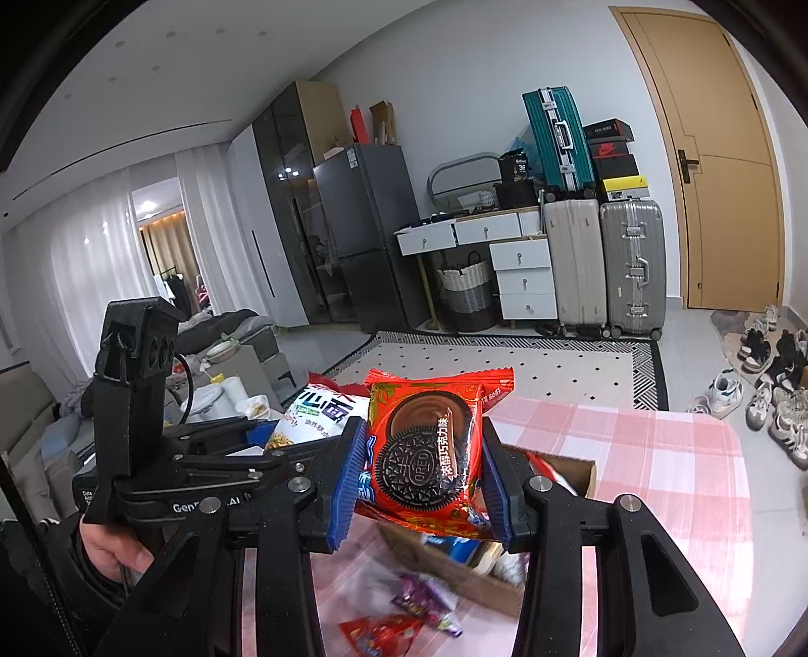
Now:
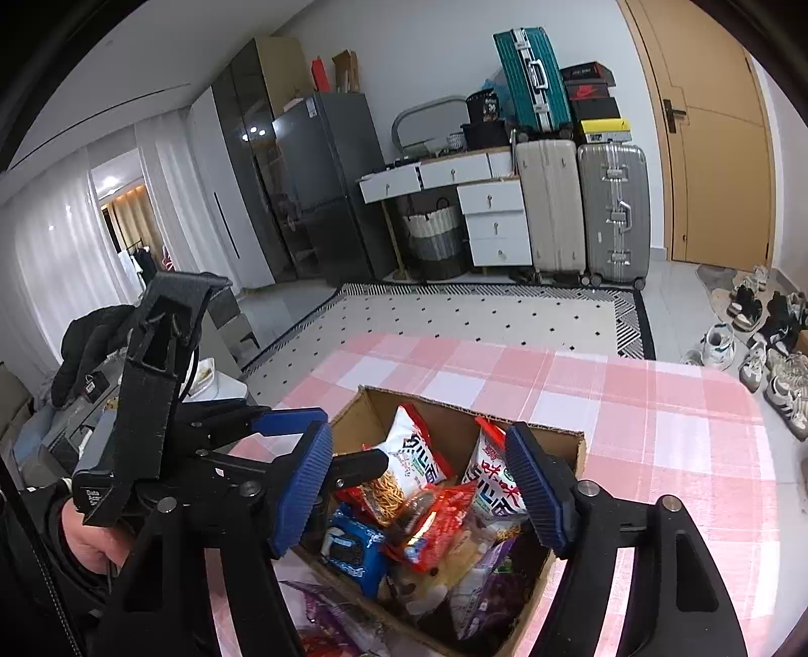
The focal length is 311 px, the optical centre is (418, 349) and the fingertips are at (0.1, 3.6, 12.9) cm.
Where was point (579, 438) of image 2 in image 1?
[591, 465]
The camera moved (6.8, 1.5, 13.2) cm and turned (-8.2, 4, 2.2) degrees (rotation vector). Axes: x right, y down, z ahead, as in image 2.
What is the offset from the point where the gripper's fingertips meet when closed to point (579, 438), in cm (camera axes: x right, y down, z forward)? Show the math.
In image 1: (591, 465)
Lens distortion: too large to triangulate
Depth by eye ~ 19.7 cm
Right of the camera ~ 11.7 cm
Down from the camera ~ 6.4 cm
From the fingertips = (right, down, depth) - fingertips = (11.7, 6.4, 19.7) - (0.1, 3.6, 12.9) = (11.6, 2.8, 6.8) cm
Would the fingertips close on that exact spot? no
